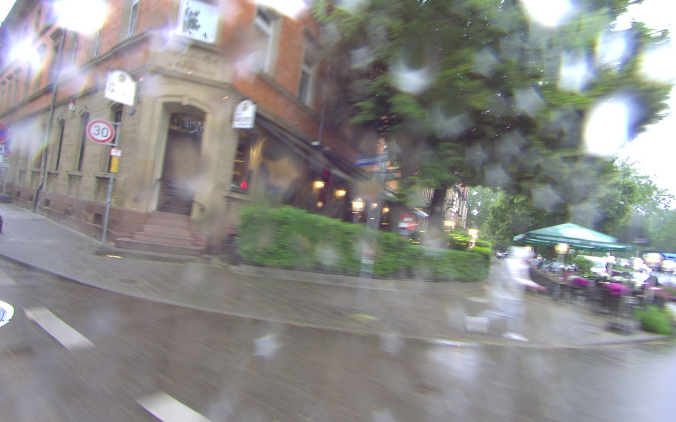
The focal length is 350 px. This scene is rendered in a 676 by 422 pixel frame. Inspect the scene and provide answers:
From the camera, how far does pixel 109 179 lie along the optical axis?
913cm

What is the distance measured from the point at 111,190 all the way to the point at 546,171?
1236 centimetres

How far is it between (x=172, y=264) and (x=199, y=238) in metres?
1.12

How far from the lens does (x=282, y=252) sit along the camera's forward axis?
8.51 meters

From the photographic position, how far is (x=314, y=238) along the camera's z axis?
8650mm

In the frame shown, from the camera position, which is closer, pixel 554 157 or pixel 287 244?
pixel 287 244

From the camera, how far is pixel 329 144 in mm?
15481

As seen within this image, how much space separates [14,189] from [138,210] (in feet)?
50.5

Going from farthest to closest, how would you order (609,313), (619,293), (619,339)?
(609,313) > (619,293) > (619,339)

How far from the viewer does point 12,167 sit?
20663 mm

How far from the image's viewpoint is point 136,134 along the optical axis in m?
9.16

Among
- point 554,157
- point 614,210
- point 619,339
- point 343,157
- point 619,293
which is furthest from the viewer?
point 614,210

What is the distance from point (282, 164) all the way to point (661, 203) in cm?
7082

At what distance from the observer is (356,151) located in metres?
18.6

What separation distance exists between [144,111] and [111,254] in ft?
11.9

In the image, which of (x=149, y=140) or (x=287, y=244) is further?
(x=149, y=140)

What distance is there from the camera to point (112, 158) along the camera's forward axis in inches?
359

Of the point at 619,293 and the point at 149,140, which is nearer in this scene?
the point at 149,140

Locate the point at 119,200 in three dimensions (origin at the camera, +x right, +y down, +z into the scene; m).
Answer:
(-5.90, -0.50, 9.31)

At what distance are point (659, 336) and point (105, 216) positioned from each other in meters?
15.1

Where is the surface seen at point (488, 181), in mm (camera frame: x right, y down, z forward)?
(4873, -1237, 11336)

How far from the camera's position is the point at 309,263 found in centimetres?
861

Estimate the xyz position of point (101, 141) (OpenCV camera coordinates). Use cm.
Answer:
(-616, -197, 898)
